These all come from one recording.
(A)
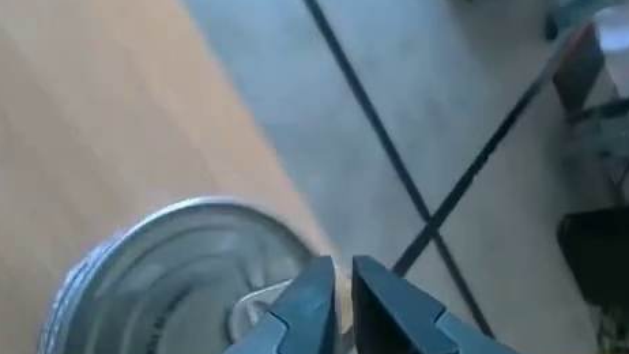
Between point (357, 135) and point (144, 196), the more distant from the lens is point (357, 135).
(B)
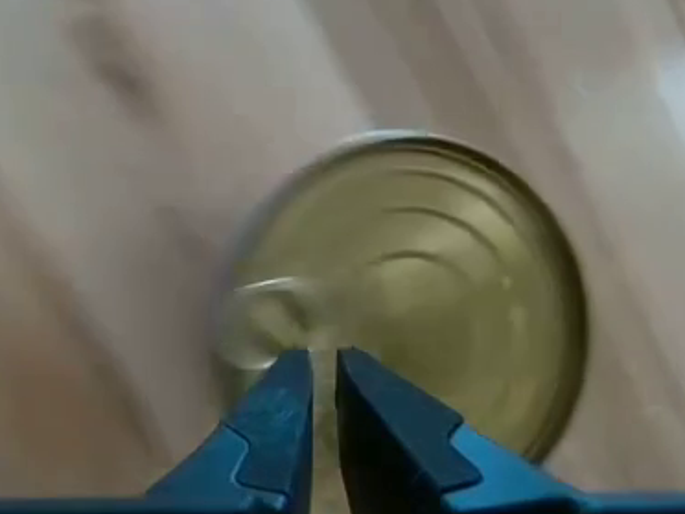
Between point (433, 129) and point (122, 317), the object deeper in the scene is point (433, 129).
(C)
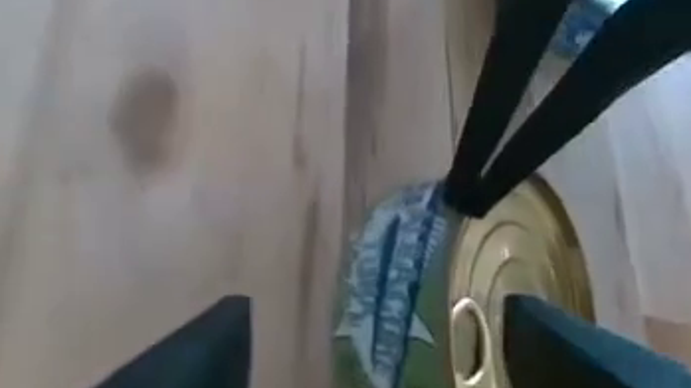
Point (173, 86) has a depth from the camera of 0.2 m.
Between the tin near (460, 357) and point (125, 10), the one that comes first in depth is the tin near (460, 357).
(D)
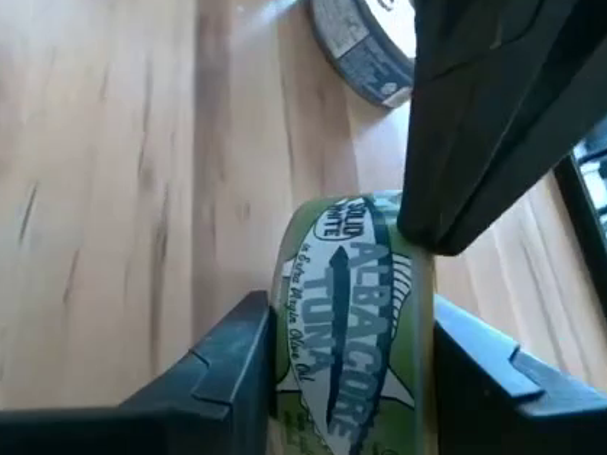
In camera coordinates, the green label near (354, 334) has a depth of 0.1 m.
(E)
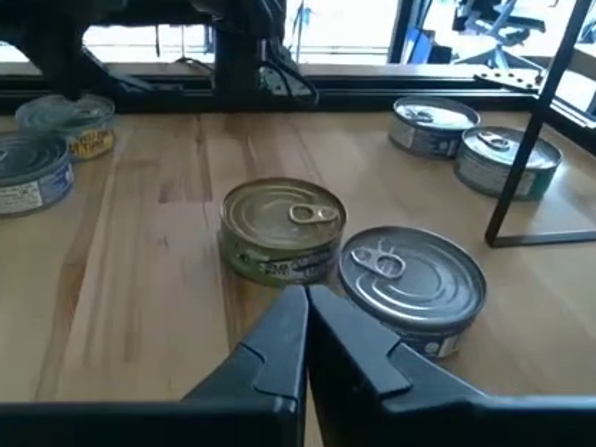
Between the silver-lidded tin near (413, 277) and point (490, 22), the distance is 3.3 m.
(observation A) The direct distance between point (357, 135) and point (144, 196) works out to 1.6 m.
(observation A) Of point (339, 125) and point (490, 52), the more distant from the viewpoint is point (490, 52).
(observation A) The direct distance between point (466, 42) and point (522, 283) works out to 1.4 m.
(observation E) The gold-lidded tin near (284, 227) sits 0.3 m from the camera.
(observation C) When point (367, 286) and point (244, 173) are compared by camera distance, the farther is point (244, 173).
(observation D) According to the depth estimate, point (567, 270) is 0.4 m from the camera.
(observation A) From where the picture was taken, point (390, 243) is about 1.9 m away.
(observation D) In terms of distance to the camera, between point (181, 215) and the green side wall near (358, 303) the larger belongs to point (181, 215).
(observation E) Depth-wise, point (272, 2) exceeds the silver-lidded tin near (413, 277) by 0.2 m.
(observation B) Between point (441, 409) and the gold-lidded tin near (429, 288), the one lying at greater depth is the gold-lidded tin near (429, 288).
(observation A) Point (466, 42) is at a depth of 2.7 m.
